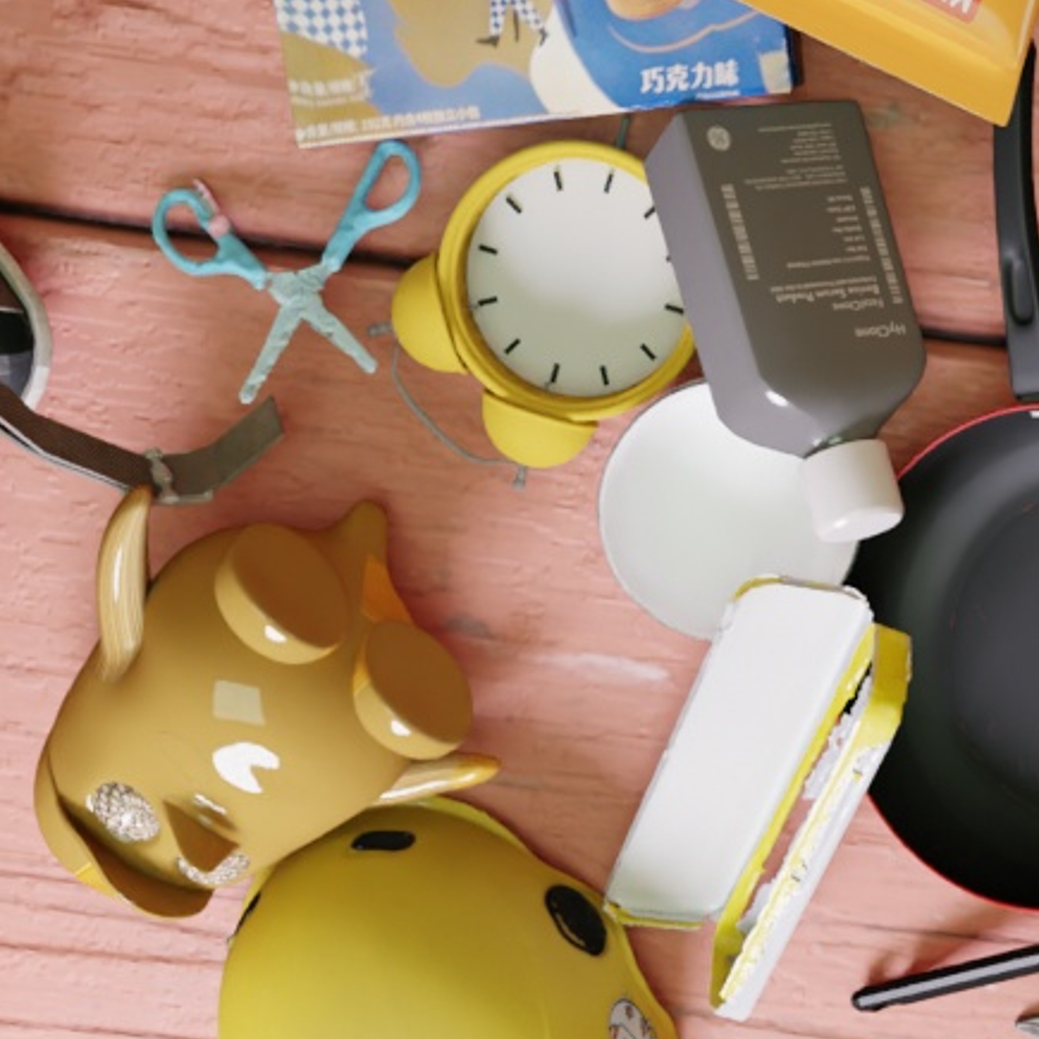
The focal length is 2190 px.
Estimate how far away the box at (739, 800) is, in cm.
95.3
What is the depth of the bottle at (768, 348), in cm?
87.9
